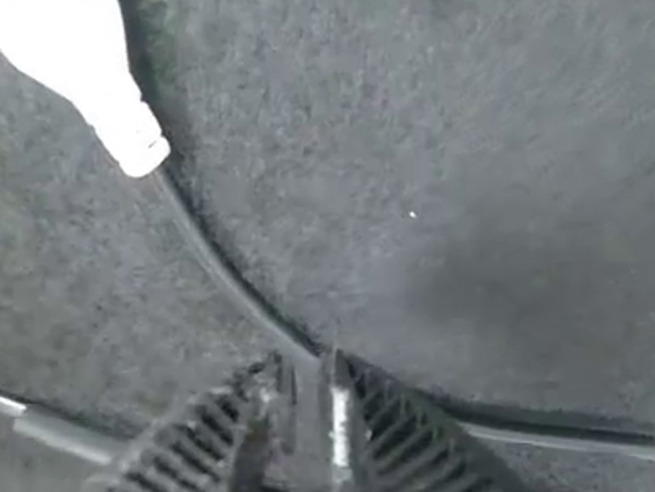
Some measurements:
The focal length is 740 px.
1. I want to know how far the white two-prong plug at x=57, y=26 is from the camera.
I'd estimate 12.1 centimetres.
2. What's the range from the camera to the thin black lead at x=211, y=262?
Around 15.0 centimetres.
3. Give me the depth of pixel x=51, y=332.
16.0 centimetres, roughly.
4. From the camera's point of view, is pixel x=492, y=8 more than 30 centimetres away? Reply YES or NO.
NO
